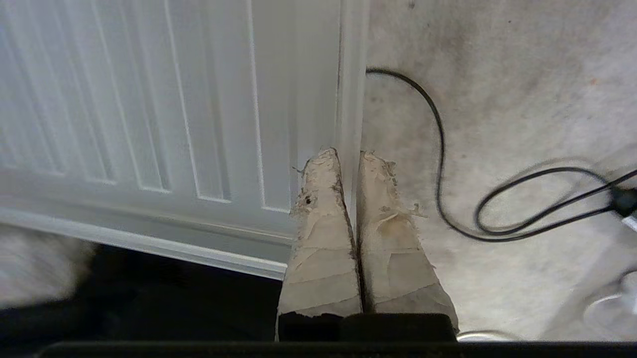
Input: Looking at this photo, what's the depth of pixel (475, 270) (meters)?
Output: 0.531 m
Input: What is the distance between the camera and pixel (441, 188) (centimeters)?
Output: 47.1 cm
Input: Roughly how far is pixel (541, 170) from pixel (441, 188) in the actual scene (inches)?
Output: 5.6 in
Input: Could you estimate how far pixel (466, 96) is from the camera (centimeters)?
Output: 41.6 cm
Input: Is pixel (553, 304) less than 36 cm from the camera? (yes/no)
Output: no
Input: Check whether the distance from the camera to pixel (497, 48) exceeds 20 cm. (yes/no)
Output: yes
